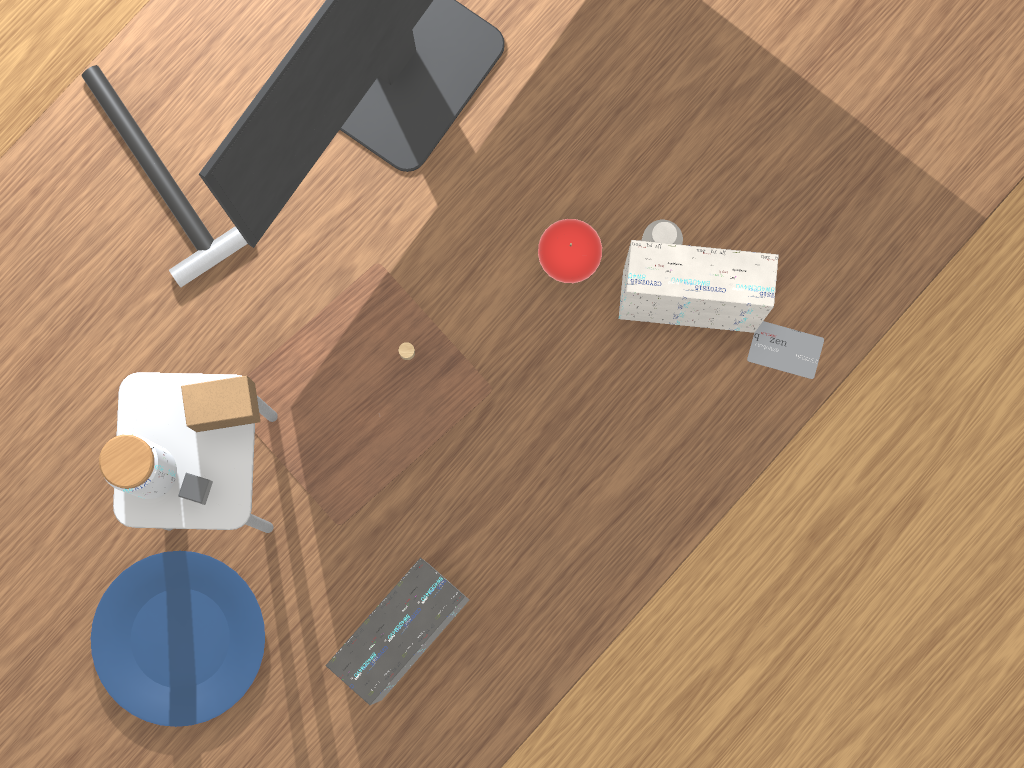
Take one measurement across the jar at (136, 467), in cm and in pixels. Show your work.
True size ~ 5.8 cm
Opposite edges: (125, 491), (150, 441)
Size in pixels = sqrt((150 - 125)**2 + (491 - 441)**2) = 56 px
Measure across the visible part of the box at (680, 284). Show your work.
True size ~ 17.5 cm
Opposite edges: (622, 279), (774, 294)
Size in pixels = sqrt((774 - 622)**2 + (294 - 279)**2) = 153 px
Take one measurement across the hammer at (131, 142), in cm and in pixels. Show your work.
True size ~ 29.9 cm
Opposite edges: (84, 71), (213, 265)
Size in pixels = sqrt((213 - 84)**2 + (265 - 71)**2) = 233 px
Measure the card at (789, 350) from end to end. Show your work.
True size ~ 8.6 cm
Opposite edges: (752, 340), (818, 358)
Size in pixels = sqrt((818 - 752)**2 + (358 - 340)**2) = 68 px
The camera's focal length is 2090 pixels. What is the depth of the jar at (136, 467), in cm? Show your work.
Depth = focal length * true size / size in pixels = 2090 * 5.8 / 56 = 216.5 cm
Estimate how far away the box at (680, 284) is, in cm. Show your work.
Depth = focal length * true size / size in pixels = 2090 * 17.5 / 153 = 239.1 cm
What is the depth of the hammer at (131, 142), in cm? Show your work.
Depth = focal length * true size / size in pixels = 2090 * 29.9 / 233 = 268.2 cm
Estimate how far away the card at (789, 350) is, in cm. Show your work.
Depth = focal length * true size / size in pixels = 2090 * 8.6 / 68 = 264.3 cm
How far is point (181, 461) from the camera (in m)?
2.308
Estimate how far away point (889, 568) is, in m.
3.488
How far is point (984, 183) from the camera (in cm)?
262.5
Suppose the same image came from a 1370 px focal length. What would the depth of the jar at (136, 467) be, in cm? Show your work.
Depth = focal length * true size / size in pixels = 1370 * 5.8 / 56 = 141.9 cm
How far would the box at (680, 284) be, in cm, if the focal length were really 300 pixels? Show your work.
Depth = focal length * true size / size in pixels = 300 * 17.5 / 153 = 34.3 cm
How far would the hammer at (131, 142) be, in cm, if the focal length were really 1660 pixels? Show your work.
Depth = focal length * true size / size in pixels = 1660 * 29.9 / 233 = 213.0 cm
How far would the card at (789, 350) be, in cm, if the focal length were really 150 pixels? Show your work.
Depth = focal length * true size / size in pixels = 150 * 8.6 / 68 = 19.0 cm
